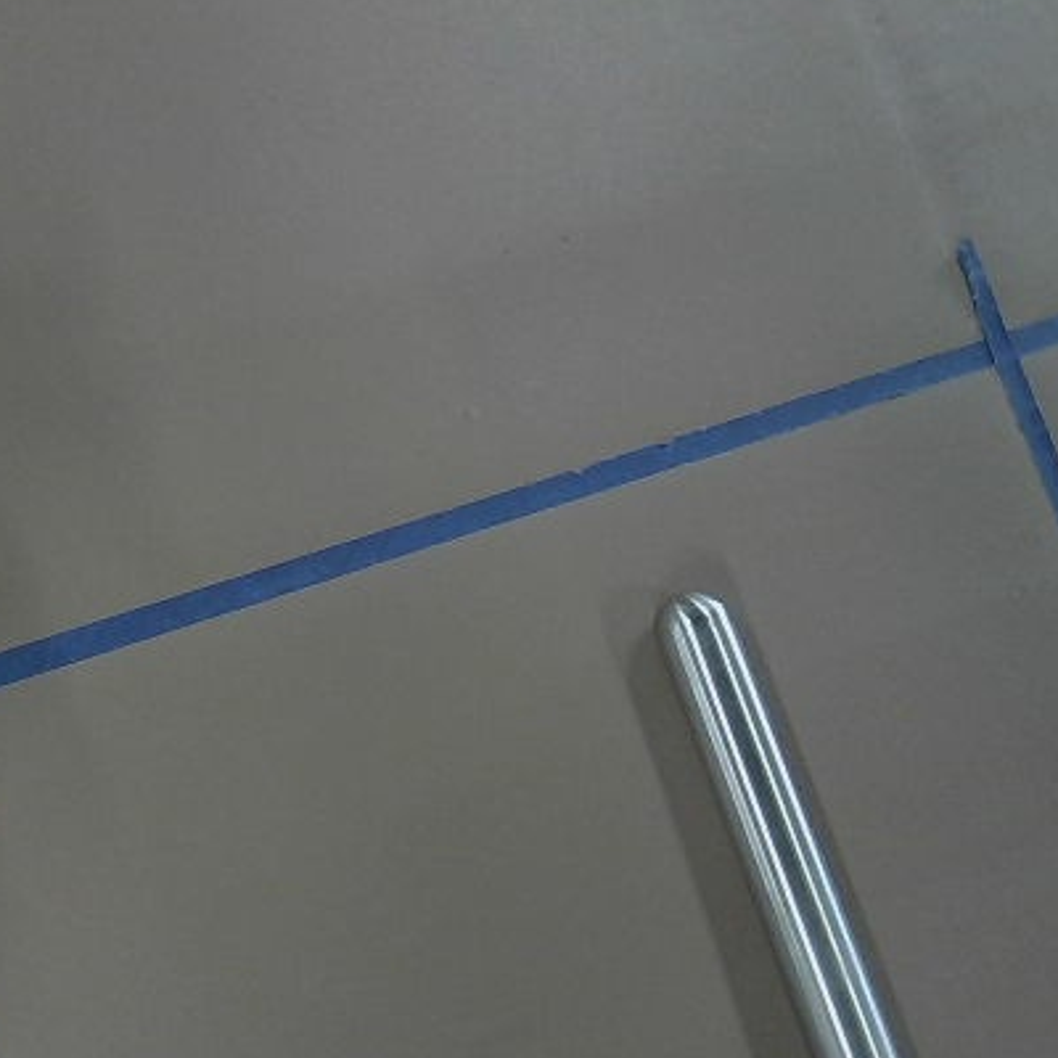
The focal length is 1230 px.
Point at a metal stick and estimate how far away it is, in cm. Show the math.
Location: (792, 892)
Edge pixels: (762, 909), (842, 880)
Size in pixels = √((842 − 762)² + (909 − 880)²) = 85 px
Actual size ≈ 2.7 cm
Depth = focal length × actual size ÷ size in pixels = 1230 × 2.7 ÷ 85 = 39.1 cm
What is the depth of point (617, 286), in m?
0.419
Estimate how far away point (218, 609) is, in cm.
38.2
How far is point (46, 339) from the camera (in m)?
0.386
